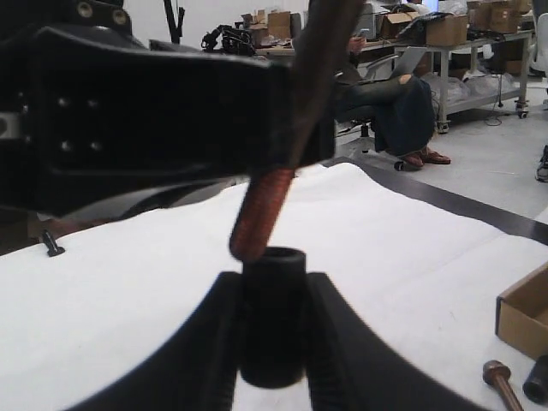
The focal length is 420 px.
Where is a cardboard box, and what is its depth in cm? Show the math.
Position in the image: (278, 20)
Opposite edges: (268, 26), (289, 26)
Size in the image = 289 − 268 = 21 px
Actual size ≈ 25.0 cm
Distance = focal length × actual size ÷ size in the image = 420 × 25.0 ÷ 21 = 500.0 cm
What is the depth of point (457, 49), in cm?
327.0
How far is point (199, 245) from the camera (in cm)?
58.5
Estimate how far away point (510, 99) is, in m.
3.863
